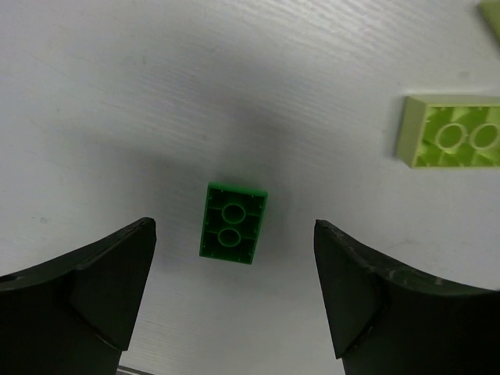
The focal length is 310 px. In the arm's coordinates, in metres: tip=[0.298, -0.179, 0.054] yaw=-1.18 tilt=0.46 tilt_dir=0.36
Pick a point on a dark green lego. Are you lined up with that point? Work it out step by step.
Dark green lego: pixel (233, 207)
Where the gripper would land: (234, 207)
Error right in the image ≈ -0.001 m
Error up in the image ≈ -0.002 m
Image right, in the arm's axes = (cos(yaw), sin(yaw)) = (cos(-1.18), sin(-1.18)) = (0.381, -0.925)
Image up, in the arm's axes = (-sin(yaw), cos(yaw)) = (0.925, 0.381)
Move = error right × image right + error up × image up = -0.001 × (0.381, -0.925) + (-0.002) × (0.925, 0.381) = (-0.002, 0.000) m
Target = tip + move = (0.298, -0.179) + (-0.002, 0.000) = (0.296, -0.179) m
Distance to move = √((-0.002)² + 0.000²) = 0.002 m
Lined up (within 0.02 m)? 0.002 < 0.02, so yes
